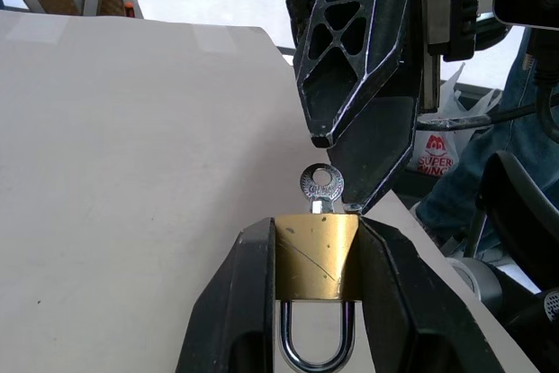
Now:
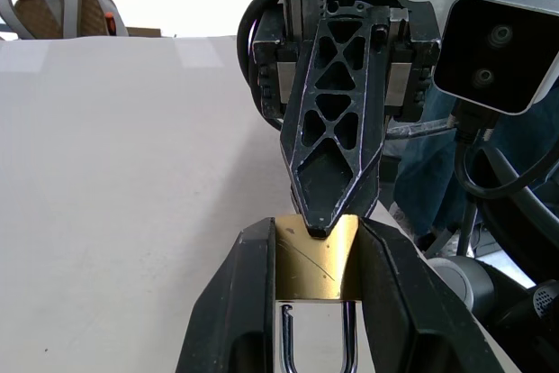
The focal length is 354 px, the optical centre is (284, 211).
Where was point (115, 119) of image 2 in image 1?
[129, 91]
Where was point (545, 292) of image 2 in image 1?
[557, 297]
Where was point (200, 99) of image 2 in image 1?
[215, 80]
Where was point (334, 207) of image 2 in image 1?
moved
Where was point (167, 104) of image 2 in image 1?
[182, 83]
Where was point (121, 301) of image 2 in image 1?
[122, 260]
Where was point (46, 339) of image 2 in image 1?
[41, 290]
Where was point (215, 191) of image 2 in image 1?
[225, 165]
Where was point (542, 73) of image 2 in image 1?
out of view
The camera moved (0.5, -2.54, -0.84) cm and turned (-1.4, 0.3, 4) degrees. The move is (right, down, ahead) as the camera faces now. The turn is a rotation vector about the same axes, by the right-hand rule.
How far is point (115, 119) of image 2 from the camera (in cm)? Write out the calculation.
In image 1: (129, 91)
Lens distortion: small
Without the rotation = (129, 91) rotated by (1.4, -0.3, -4) degrees = (117, 92)
Parallax in y = 92 - 119 = -27 px
Pixels from centre = 92 - 211 = -119 px
Depth = (focal length * move down - pixels from centre * move ahead) / parallax = (354 * (-2.54) - (-119) * (-0.84)) / (-27) = (-899.16 - 99.96) / (-27) = -999.12 / (-27) = 37.0 cm
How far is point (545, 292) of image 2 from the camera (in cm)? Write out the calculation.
In image 1: (557, 297)
Lens distortion: too large to triangulate
Estimated depth ~ 35.0 cm
